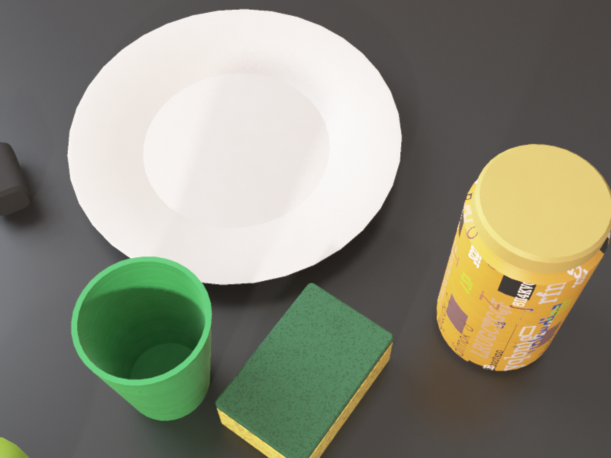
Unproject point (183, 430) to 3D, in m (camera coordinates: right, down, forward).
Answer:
(-0.073, 0.120, 0.531)

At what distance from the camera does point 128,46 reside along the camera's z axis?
0.652 meters

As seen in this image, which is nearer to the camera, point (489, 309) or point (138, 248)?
point (489, 309)

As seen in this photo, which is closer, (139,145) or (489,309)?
(489,309)

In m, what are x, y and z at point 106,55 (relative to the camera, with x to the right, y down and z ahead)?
(-0.151, -0.132, 0.673)

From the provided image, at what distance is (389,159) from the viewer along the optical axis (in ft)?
1.975

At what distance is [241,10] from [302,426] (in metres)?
0.328

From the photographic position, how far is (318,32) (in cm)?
65.7

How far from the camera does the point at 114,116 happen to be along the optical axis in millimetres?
629

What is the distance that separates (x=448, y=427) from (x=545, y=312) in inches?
4.17

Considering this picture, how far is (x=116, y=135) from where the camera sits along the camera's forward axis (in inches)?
24.54

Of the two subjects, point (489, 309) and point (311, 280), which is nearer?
point (489, 309)

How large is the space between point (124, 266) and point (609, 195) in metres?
0.254

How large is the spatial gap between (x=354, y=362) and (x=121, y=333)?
13.7cm

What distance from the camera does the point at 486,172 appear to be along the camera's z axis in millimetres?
444

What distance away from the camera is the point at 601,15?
0.686 meters

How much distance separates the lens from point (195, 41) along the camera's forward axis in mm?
660
